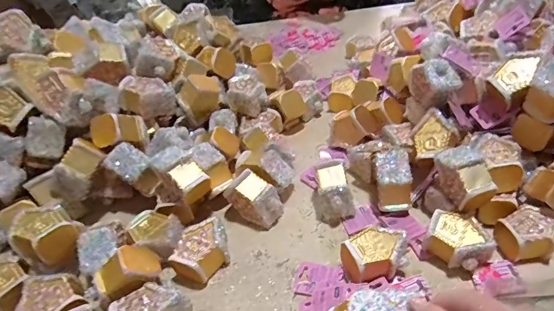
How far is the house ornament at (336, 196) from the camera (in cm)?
57.3
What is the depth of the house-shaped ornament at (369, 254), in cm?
49.7
